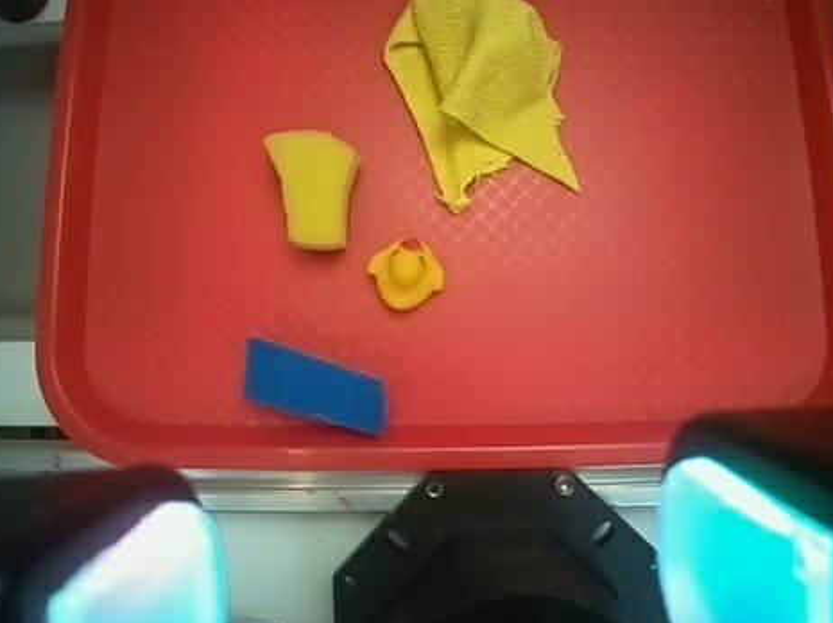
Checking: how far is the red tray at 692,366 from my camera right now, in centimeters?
~29.1 cm

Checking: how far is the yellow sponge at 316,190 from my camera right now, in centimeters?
~27.3 cm

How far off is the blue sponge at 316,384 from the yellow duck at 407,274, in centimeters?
~6.5 cm

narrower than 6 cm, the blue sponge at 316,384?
Yes

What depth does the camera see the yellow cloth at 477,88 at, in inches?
~10.6 in

